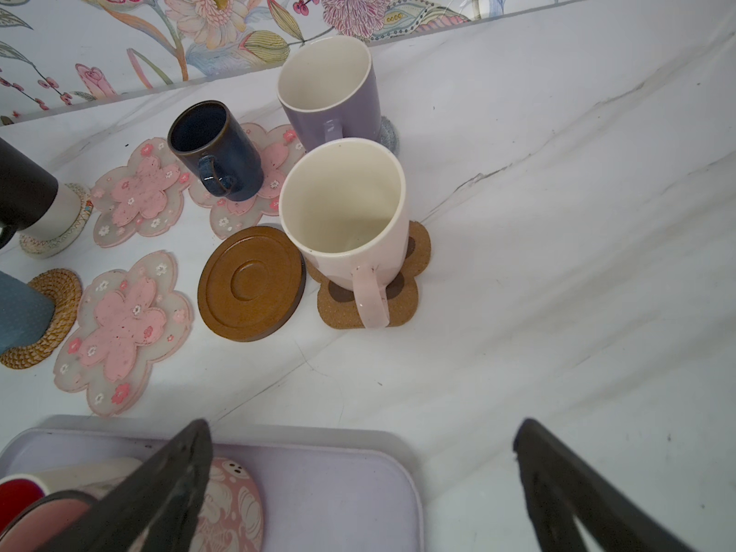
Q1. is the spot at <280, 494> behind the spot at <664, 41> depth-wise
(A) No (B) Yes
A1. A

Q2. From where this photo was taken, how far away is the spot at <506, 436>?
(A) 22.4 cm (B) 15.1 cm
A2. A

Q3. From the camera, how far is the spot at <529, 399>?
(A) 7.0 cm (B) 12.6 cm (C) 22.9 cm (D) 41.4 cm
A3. C

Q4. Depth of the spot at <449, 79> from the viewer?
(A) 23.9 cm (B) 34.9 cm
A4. B

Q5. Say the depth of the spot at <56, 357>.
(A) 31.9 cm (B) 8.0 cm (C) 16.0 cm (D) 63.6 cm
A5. A

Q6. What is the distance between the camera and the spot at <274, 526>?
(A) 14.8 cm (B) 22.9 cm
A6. B

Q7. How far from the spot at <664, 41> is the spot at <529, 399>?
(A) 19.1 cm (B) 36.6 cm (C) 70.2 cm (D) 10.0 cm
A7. B

